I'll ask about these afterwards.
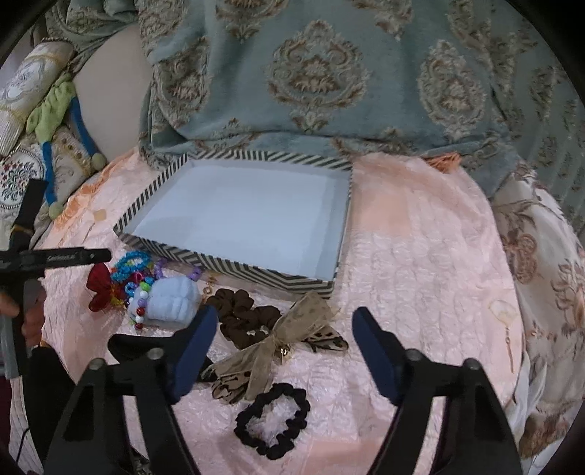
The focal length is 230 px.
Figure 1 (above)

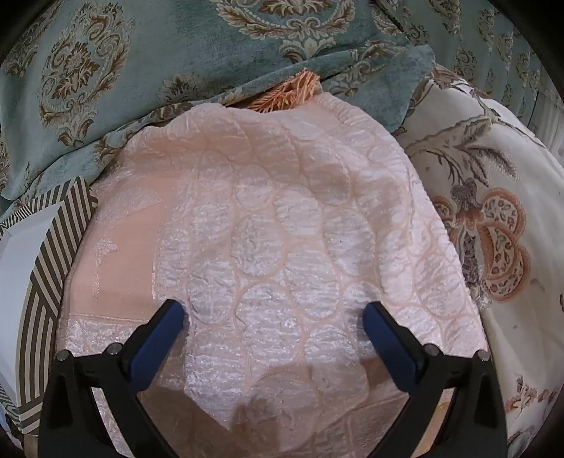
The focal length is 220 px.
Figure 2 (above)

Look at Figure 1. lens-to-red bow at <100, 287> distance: 229 millimetres
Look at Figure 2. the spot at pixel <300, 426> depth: 66 millimetres
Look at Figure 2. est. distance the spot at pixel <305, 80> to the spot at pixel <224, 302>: 227 millimetres
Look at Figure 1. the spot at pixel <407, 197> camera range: 317 millimetres
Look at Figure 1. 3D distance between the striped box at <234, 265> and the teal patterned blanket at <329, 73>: 401 millimetres
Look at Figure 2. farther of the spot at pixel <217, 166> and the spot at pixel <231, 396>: the spot at pixel <217, 166>
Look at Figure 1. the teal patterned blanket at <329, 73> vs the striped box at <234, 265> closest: the striped box
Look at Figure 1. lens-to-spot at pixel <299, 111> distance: 384 millimetres
